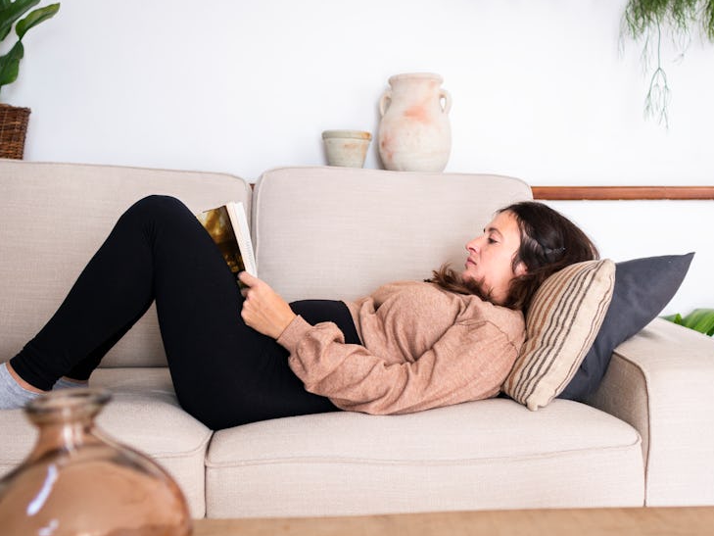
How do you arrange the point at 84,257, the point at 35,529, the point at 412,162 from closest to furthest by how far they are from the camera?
the point at 35,529, the point at 84,257, the point at 412,162

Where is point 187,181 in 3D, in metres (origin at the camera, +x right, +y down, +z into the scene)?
(-0.43, -0.22, 1.76)

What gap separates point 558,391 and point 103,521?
3.12ft

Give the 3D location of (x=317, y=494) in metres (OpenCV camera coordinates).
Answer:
(-0.06, 0.36, 1.11)

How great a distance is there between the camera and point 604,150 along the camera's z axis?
2288 millimetres

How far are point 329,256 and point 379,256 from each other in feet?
0.40

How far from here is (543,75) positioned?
88.8 inches

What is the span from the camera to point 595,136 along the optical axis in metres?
2.28

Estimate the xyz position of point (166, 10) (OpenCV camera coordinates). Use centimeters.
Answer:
(-58, -79, 214)

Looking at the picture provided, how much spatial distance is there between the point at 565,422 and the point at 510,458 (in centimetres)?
13

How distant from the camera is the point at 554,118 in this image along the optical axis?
7.45ft

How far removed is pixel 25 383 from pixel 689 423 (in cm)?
117

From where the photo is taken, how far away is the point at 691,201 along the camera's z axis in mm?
2274

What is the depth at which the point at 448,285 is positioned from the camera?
148cm

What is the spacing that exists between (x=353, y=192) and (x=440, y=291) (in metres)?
0.46

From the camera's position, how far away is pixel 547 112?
2.27m

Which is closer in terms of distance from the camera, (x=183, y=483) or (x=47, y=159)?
(x=183, y=483)

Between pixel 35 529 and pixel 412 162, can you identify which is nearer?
pixel 35 529

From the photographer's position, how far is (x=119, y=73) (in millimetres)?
2151

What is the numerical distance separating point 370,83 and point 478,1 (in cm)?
43

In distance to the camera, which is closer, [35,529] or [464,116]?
[35,529]

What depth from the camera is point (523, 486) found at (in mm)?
1136

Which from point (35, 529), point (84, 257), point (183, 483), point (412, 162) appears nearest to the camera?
point (35, 529)
